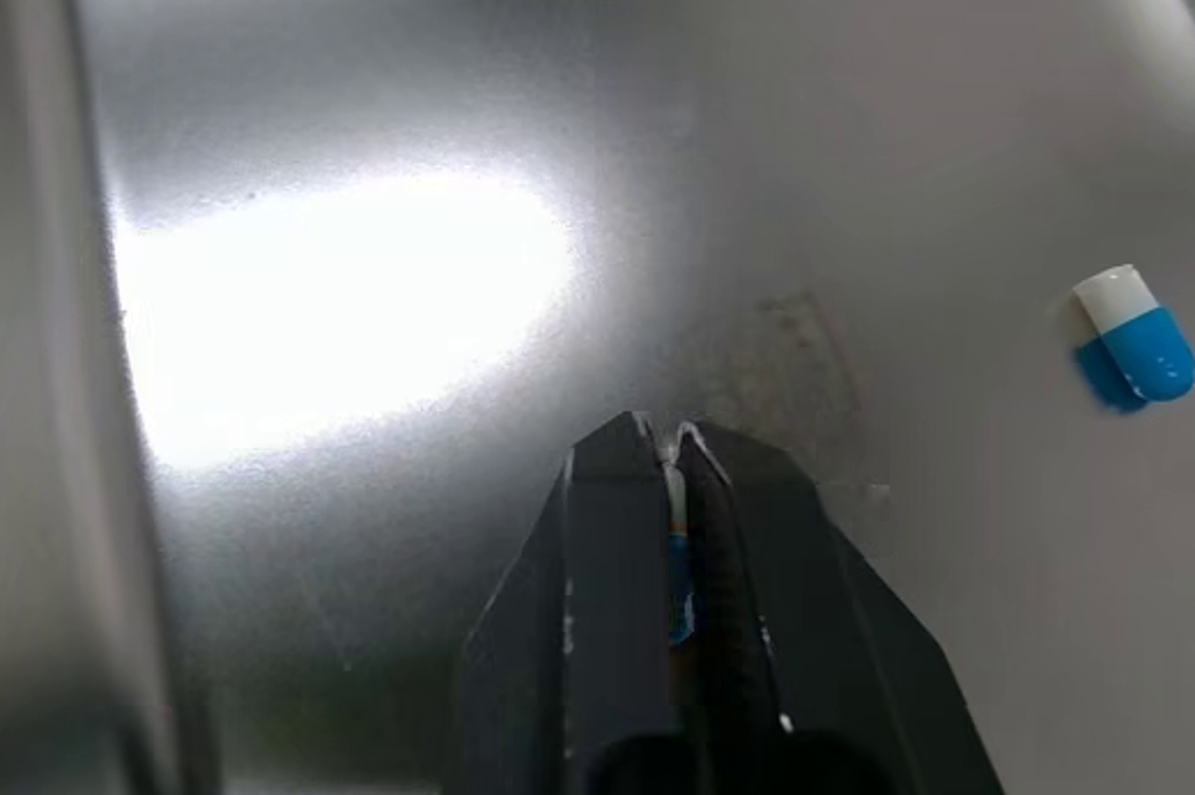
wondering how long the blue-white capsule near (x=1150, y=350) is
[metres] 0.017 metres
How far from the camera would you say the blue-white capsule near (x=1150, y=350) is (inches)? 4.2 inches
